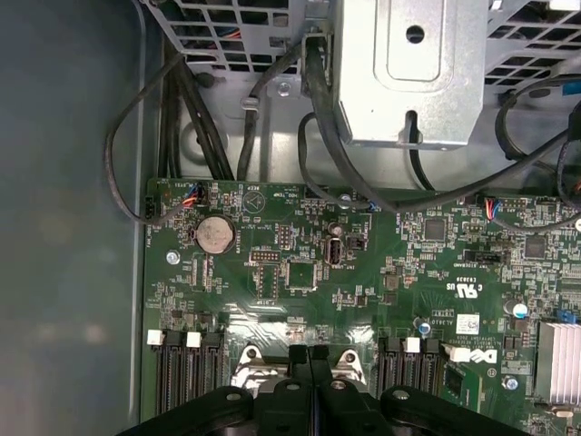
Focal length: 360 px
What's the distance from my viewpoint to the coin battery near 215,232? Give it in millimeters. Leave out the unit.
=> 195
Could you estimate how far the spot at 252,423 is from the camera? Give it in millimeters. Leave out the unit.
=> 103
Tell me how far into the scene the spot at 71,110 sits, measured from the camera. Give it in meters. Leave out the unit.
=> 0.134
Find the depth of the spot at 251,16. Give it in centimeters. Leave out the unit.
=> 14.6
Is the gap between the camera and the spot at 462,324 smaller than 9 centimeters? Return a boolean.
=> False
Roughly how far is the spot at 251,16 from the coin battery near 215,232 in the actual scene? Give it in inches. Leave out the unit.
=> 4.1
